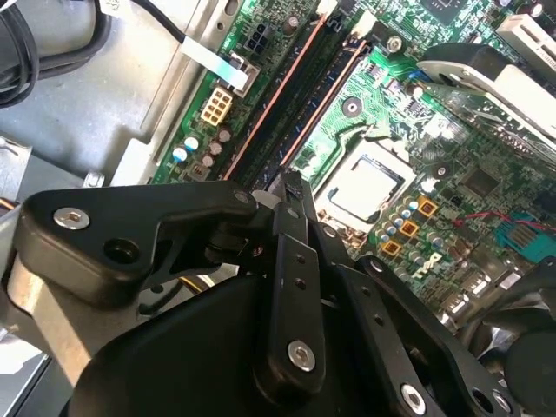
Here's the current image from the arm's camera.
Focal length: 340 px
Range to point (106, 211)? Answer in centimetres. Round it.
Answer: 8
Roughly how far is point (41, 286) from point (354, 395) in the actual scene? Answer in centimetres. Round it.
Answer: 7
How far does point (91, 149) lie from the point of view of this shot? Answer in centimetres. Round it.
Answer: 22
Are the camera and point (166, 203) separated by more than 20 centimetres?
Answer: No
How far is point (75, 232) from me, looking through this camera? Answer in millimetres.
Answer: 66
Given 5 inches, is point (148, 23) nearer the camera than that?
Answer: No
